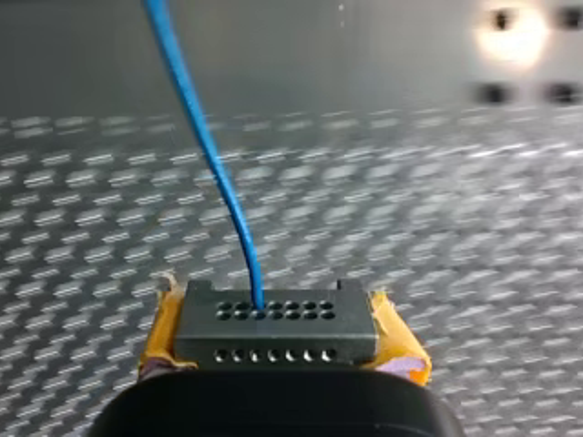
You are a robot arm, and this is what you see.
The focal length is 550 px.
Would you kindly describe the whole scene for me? A dark grey block with rows of round holes sits near the bottom of the view, with a blue wire running down to it and orange-yellow material on both sides. Behind it is a shiny grey surface with a repeating raised pattern, and a smoother grey area with a bright spot and dark round marks lies at the top. A rounded black shape fills the bottom edge.
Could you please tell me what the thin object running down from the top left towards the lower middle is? A blue wire or cable.
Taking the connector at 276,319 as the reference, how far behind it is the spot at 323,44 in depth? 119 mm.
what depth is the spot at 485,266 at 273 mm.
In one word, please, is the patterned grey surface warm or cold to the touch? Unknown.
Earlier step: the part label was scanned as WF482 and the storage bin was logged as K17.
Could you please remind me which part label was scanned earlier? The part label scanned earlier was WF482.
